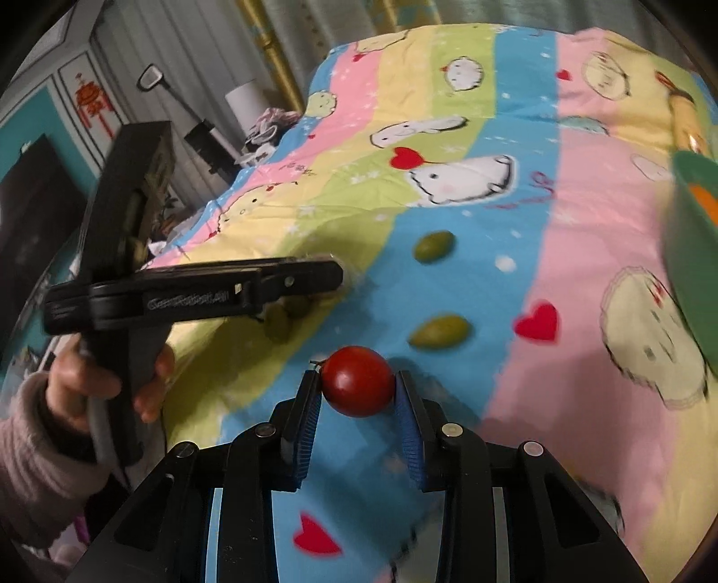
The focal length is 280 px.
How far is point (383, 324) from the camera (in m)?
0.171
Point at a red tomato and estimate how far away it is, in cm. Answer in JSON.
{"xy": [357, 379], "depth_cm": 11.0}
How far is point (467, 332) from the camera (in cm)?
14.0
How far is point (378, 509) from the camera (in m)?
0.099
